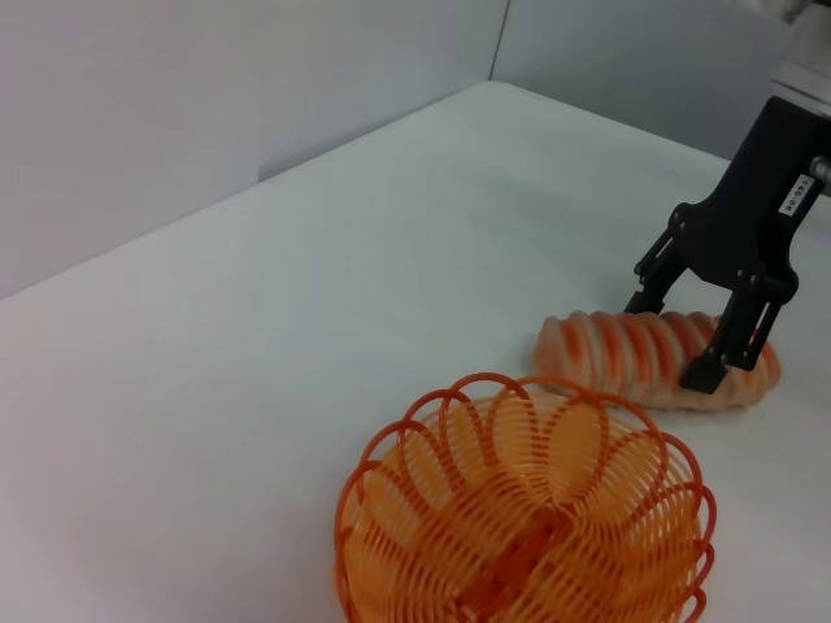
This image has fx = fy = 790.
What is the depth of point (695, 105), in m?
0.848
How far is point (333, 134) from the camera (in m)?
0.656
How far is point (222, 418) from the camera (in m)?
0.409
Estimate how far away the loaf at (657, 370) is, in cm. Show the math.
Real span ~ 5.3 cm
Edges: (657, 316), (657, 409)
Span in pixels = 409 - 316 = 93 px
Depth = focal length * real span / span in pixels = 790 * 5.3 / 93 = 45.0 cm
